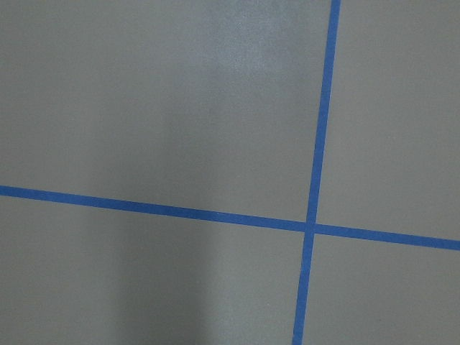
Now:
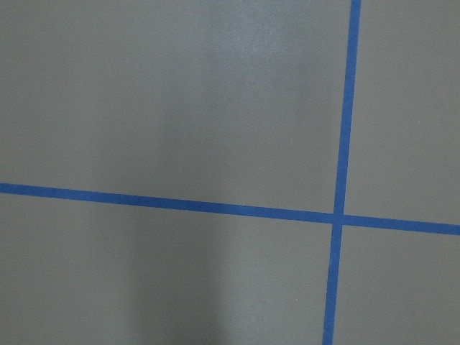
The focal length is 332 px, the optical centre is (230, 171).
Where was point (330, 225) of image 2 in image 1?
[302, 233]
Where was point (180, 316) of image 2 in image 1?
[156, 318]
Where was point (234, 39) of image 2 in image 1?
[217, 53]
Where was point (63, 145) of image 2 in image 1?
[48, 149]
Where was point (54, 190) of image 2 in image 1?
[37, 192]
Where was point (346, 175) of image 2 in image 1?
[319, 186]
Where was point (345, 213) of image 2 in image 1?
[317, 222]
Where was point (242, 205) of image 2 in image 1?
[220, 212]
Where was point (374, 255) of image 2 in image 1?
[343, 263]
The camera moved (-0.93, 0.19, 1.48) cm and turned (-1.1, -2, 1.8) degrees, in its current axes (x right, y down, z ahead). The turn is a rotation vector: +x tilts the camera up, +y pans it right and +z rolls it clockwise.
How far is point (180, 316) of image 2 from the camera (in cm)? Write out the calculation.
Same point in image 1: (156, 318)
Lens distortion: small
Corrected for the turn = (156, 318) rotated by (1.1, 2, -1.8) degrees = (173, 311)
Shift in x = 173 - 180 = -7 px, too small to triangulate
Depth ≈ 32.7 cm
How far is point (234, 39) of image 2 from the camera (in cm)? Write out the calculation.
Same point in image 1: (217, 53)
Lens distortion: small
Corrected for the turn = (217, 53) rotated by (1.1, 2, -1.8) degrees = (225, 46)
Shift in x = 225 - 234 = -9 px, too small to triangulate
Depth ≈ 33.4 cm
